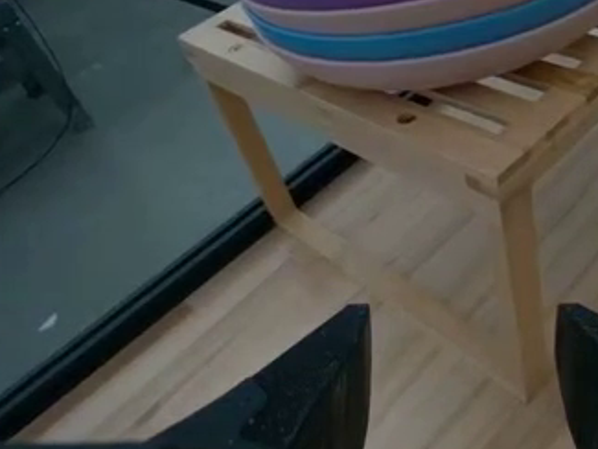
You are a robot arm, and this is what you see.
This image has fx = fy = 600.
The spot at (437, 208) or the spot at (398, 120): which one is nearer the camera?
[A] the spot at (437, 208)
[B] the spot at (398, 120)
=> [B] the spot at (398, 120)
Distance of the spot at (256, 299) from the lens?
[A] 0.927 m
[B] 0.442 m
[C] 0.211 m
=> [B] 0.442 m
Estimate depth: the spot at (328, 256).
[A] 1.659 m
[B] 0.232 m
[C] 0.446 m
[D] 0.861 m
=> [C] 0.446 m
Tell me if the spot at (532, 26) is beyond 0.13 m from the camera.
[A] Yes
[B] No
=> [A] Yes
